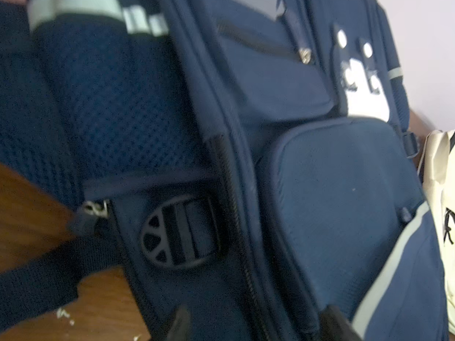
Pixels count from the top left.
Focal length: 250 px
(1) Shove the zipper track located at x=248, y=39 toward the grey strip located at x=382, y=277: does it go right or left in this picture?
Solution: right
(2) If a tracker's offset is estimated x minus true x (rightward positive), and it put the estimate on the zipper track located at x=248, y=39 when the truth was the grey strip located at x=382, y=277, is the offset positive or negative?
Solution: negative
